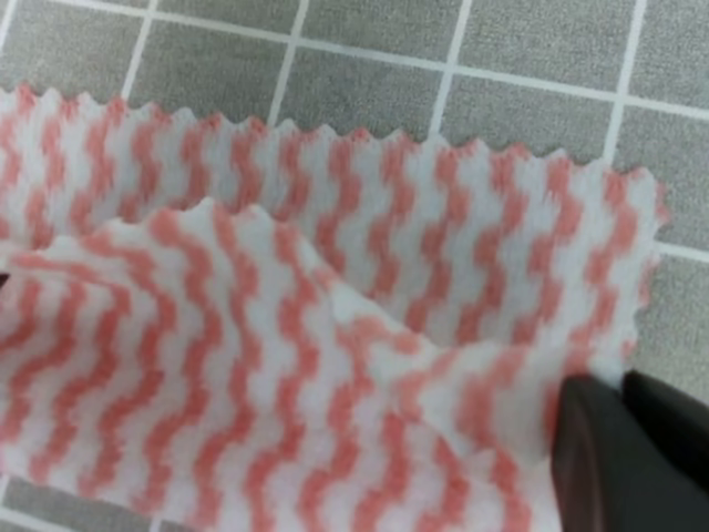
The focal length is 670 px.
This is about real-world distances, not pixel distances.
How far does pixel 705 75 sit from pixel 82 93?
0.583 feet

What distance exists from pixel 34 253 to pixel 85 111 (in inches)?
1.86

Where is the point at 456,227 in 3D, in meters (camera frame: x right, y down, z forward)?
(0.031, -0.016, 0.182)

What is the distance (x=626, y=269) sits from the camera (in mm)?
177

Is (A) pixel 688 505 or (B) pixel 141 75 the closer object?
(A) pixel 688 505

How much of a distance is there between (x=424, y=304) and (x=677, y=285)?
0.07 meters

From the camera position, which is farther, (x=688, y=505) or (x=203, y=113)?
(x=203, y=113)

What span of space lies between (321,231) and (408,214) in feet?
0.08

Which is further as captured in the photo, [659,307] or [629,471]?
[659,307]

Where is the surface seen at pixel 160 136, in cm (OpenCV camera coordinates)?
(-5.3, -4.3, 19.8)

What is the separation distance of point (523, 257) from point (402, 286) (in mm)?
33

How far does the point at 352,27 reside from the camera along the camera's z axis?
19.9 cm

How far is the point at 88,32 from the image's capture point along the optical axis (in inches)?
8.22

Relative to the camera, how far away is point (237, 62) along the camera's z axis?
7.92 inches

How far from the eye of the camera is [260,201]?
19.0 cm

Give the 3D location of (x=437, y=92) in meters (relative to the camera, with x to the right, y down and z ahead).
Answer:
(0.027, -0.055, 0.193)

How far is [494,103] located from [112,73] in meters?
0.11

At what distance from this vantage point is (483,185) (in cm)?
18.4

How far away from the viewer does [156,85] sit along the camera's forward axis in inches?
8.01

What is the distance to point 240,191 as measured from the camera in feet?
0.63

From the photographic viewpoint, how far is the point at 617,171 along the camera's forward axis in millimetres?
183
